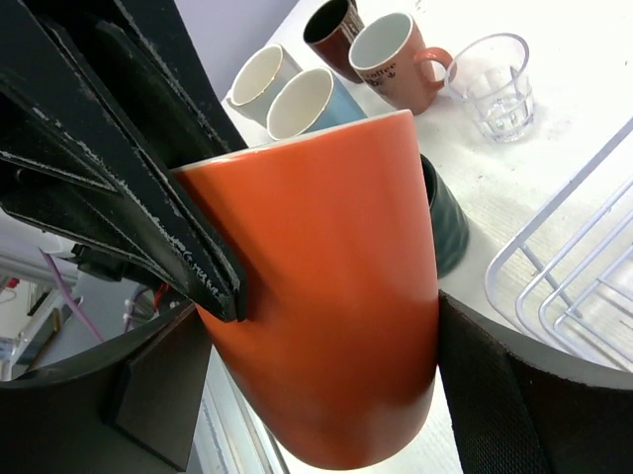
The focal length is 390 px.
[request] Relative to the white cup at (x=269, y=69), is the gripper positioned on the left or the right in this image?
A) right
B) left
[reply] A) right
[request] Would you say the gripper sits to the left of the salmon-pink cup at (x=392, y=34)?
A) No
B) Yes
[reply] B) Yes
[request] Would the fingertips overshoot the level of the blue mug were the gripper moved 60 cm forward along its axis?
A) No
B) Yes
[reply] B) Yes
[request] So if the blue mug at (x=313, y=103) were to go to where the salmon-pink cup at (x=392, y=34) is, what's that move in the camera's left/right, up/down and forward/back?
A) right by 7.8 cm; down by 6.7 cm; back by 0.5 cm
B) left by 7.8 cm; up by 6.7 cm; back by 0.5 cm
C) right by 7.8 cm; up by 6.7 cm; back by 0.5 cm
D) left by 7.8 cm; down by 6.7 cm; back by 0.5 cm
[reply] C) right by 7.8 cm; up by 6.7 cm; back by 0.5 cm
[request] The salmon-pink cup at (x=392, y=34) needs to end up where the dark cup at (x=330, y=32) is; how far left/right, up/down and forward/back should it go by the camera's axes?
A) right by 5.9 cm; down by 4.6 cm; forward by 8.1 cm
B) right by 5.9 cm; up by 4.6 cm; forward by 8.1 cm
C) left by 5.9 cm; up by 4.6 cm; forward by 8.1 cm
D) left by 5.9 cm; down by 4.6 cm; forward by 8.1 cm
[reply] C) left by 5.9 cm; up by 4.6 cm; forward by 8.1 cm
